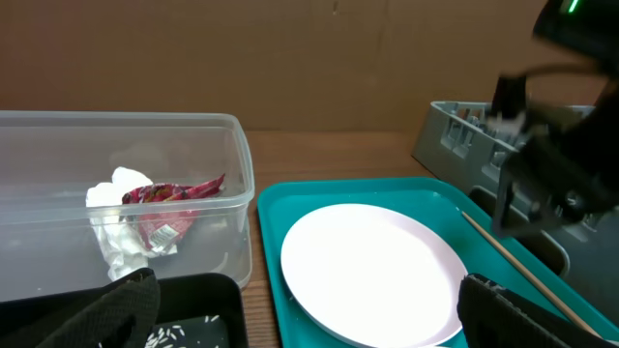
How much distance lies between point 198,325 and point 148,100, point to point?
[1] 7.7 inches
[2] 36.6 inches
[3] 79.5 inches
[4] 16.8 inches
4
Quick one: point 148,100 or point 391,328, which is farther out from the camera?
[1] point 148,100
[2] point 391,328
1
So how far away from us is point 294,315 in this picture?
[1] 6.9 inches
[2] 4.5 inches
[3] 10.6 inches
[4] 16.5 inches
3
Estimate depth: point 382,85.
[1] 14.5 inches
[2] 42.7 inches
[3] 24.9 inches
3
Calculate the distance from point 162,150 to point 391,328.
[1] 12.3 inches
[2] 24.4 inches
[3] 6.2 inches
[4] 48.3 inches
1
Please identify which of point 198,325 and point 162,150 is nearest the camera.
[1] point 162,150
[2] point 198,325
2
